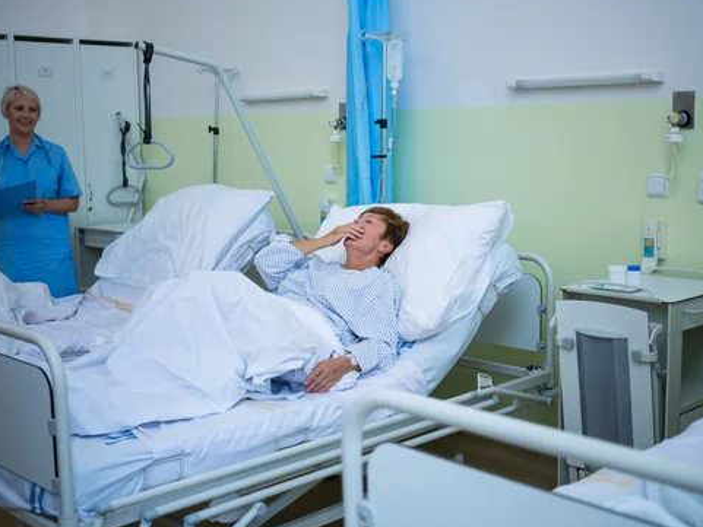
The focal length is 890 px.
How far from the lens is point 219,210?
3442 millimetres

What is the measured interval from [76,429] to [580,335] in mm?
1363

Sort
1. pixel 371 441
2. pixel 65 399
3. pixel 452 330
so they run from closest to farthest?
1. pixel 65 399
2. pixel 371 441
3. pixel 452 330

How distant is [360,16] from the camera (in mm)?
3478

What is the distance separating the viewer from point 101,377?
221 cm

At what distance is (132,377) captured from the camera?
2201 mm

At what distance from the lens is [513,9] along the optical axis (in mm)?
3285

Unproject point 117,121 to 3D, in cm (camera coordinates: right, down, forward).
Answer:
(-127, -77, 483)

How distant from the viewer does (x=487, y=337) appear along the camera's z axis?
313cm

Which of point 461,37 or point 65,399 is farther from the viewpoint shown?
point 461,37

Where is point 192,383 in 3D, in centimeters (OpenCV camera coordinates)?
(-39, 30, 220)

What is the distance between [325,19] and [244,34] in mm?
575

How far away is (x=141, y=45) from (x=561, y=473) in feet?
6.37

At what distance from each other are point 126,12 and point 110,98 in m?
0.65

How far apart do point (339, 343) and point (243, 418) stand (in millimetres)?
549

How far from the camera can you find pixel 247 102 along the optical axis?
4386 mm

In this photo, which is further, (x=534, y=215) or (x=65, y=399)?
(x=534, y=215)

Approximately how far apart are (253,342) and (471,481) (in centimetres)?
117

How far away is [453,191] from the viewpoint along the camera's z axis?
11.7 feet

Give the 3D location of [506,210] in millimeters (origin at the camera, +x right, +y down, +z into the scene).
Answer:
(505, -172, 2882)

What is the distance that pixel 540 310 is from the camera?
2.97m

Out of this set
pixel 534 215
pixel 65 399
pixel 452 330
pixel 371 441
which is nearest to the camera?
pixel 65 399

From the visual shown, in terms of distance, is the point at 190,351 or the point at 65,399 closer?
the point at 65,399
